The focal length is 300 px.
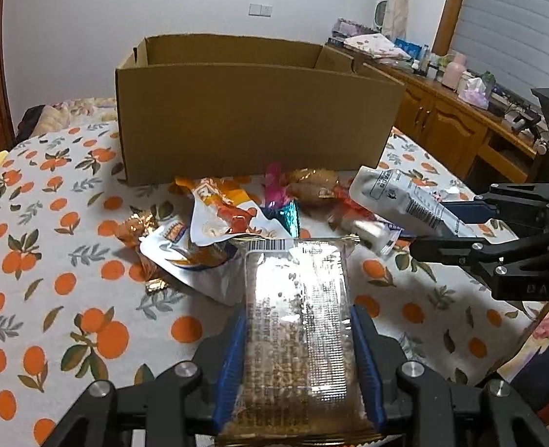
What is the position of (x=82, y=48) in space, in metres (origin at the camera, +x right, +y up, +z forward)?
(-1.293, 1.147, 1.415)

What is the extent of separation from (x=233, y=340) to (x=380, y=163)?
0.361m

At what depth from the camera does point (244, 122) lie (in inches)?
10.72

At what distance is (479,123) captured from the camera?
3.564 ft

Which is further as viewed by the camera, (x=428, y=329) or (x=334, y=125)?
(x=334, y=125)

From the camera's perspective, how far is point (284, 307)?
4.34 inches

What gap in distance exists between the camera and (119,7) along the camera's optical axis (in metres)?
1.348

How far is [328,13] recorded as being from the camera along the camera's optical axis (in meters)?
1.894

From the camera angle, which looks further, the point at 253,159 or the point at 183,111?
the point at 253,159

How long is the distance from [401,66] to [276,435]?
1.990 m

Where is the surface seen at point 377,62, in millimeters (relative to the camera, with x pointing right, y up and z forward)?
(619, 1016, 1608)

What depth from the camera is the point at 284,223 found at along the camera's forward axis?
239 millimetres

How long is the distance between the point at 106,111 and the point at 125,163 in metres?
1.077

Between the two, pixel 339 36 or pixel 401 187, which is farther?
pixel 339 36

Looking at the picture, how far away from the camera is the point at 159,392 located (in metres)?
0.065

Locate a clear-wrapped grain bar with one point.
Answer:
(297, 330)

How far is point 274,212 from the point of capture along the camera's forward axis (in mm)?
246

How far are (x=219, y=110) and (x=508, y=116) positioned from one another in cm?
169.9
